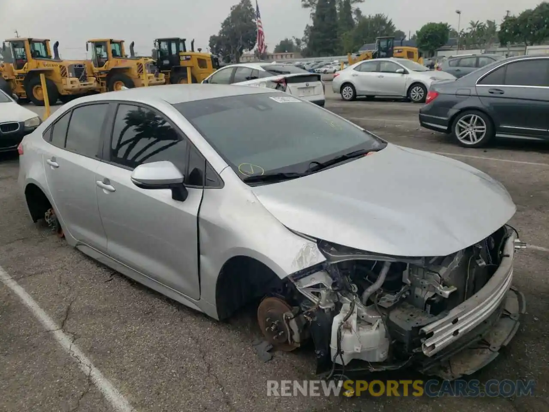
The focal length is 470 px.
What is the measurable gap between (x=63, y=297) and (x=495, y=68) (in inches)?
290

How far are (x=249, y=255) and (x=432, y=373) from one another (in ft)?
3.71

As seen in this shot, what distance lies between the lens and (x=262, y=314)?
114 inches

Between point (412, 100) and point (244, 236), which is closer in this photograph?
point (244, 236)

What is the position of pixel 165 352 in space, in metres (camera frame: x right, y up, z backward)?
(-0.70, -0.94, -3.01)

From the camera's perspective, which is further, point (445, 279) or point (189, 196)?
point (189, 196)

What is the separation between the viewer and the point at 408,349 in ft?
7.45

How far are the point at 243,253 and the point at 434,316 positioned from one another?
104cm

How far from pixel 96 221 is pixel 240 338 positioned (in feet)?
5.14

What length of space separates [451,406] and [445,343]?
0.45 meters

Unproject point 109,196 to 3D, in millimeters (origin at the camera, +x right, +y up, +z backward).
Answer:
(-1233, 72, -3508)

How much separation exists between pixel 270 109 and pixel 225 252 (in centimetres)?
137

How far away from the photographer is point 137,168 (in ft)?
9.40

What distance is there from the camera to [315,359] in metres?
2.81

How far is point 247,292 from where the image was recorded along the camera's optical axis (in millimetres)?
3051

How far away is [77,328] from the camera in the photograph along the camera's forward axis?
10.9 ft

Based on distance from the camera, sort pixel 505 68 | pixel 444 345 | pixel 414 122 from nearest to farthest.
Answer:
pixel 444 345, pixel 505 68, pixel 414 122

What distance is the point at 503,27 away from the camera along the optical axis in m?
55.4

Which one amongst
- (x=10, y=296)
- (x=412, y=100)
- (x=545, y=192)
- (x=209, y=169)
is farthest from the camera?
(x=412, y=100)

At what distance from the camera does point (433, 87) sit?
28.4 ft

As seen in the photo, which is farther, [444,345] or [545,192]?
[545,192]

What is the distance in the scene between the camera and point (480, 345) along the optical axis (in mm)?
2551

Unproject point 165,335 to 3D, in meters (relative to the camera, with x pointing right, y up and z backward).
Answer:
(-0.74, -0.87, -3.18)
